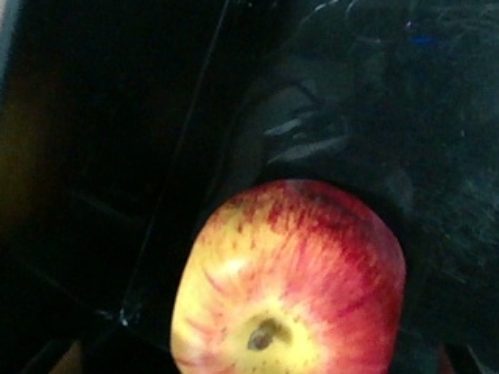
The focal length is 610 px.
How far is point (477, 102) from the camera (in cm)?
19.1
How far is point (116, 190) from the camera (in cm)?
18.7
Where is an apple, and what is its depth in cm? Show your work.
Location: (290, 287)
Edge pixels: (180, 285), (395, 332)
Size in the image = √((395 − 180)² + (332 − 285)²) = 220 px
Physical size ≈ 5.8 cm
Depth = focal length × physical size / size in the image = 610 × 5.8 / 220 = 16.1 cm
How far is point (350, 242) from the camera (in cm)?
16.0
